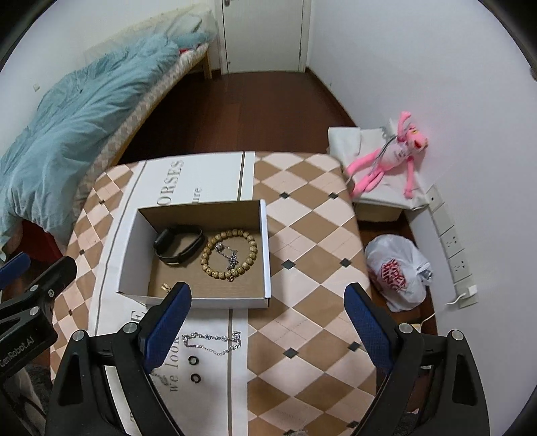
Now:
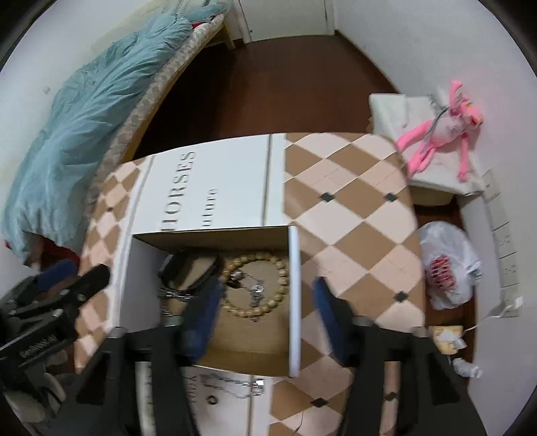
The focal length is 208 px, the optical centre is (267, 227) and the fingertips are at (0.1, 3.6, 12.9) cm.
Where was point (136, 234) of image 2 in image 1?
[141, 208]
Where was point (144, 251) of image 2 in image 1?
[143, 226]
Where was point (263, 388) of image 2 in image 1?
[240, 342]
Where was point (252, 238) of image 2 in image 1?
[230, 217]
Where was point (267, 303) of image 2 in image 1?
[242, 265]
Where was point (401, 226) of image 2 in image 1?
[342, 215]
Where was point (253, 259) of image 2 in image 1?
[230, 234]
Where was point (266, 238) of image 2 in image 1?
[241, 215]
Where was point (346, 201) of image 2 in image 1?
[299, 198]
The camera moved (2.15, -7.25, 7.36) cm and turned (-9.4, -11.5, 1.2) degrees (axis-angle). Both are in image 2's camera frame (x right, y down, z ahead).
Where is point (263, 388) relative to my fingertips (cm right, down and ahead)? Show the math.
Same point in image 1: (240, 342)
Lens distortion: too large to triangulate
Depth ≈ 17.6 cm
Right of the camera ≈ -0.4 cm
Down from the camera ≈ 17.6 cm
Offset = (right, down, depth) - fingertips = (-0.4, 17.6, 17.6) - (0.1, 3.6, 12.9) = (-0.5, 14.0, 4.7) cm
If I closed now, would that point be between the fingertips? no
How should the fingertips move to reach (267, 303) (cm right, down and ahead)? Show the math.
Same point in image 1: (242, 265)
Lens distortion: small
With the camera's turn undone = (242, 265) rotated by (9.4, 11.5, -1.2) degrees = (284, 230)
Disparity in y = 230 - 303 = -73 px
Pixels from centre = 230 - 227 = 3 px
Depth = (focal length × move down - pixels from centre × move ahead) / disparity = (208 × (-7.25) - 3 × 7.36) / (-73) = (-1508 - 22.08) / (-73) = -1530.08 / (-73) = 21.0 cm
Right of the camera ≈ 0.1 cm
Down from the camera ≈ 8.0 cm
Offset = (right, down, depth) - fingertips = (0.1, 8.0, 21.0) - (0.1, 3.6, 12.9) = (0.0, 4.4, 8.1) cm
If I closed now, would that point be between the fingertips? no
